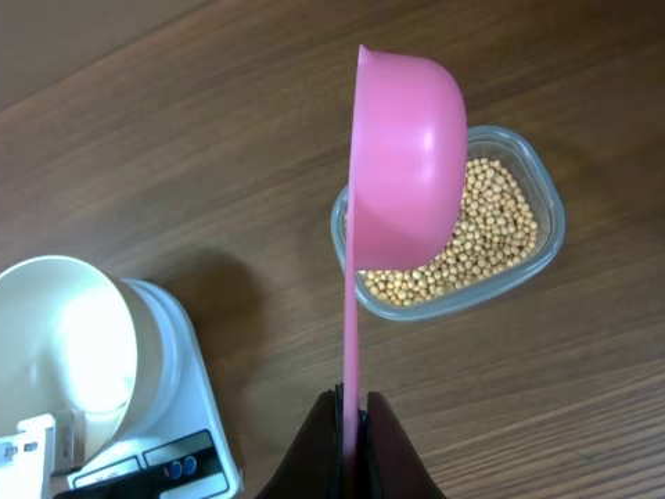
- From the camera's viewpoint, is the spot at x=7, y=313 closer in than the spot at x=531, y=175? Return a boolean.
- false
- For my depth test, please say which of the spot at x=0, y=36 and the spot at x=524, y=311 is the farther object.
- Between the spot at x=0, y=36 and the spot at x=524, y=311, the greater distance from the camera belongs to the spot at x=0, y=36.
- How far back from the lens is the spot at x=504, y=185?
- Measured from the camera, the spot at x=504, y=185 is 34.9 centimeters away.
